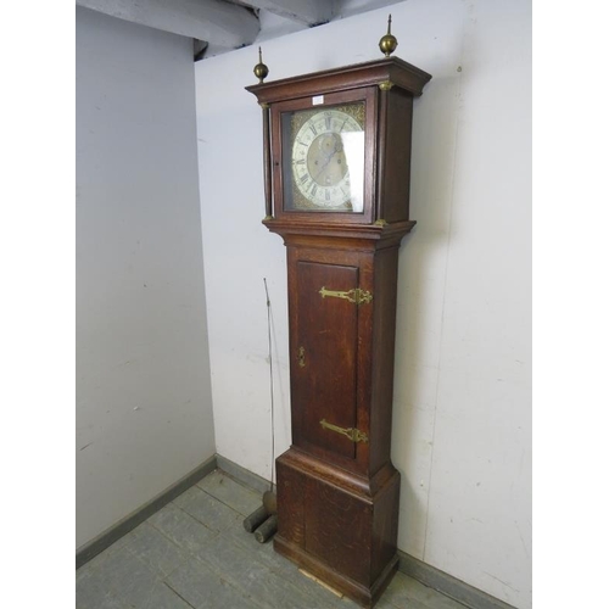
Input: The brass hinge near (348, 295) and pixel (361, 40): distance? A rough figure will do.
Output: Roughly 0.8 m.
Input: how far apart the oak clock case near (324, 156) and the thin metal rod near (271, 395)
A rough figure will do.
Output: Roughly 1.1 m.
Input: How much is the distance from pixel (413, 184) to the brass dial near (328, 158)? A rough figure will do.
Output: Roughly 0.3 m.
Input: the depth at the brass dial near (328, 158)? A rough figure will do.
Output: Roughly 1.8 m.
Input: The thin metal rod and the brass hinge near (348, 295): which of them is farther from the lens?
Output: The thin metal rod.
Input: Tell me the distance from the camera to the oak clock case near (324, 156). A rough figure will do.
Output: Roughly 1.8 m.
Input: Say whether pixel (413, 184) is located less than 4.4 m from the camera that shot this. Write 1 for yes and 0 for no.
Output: 1
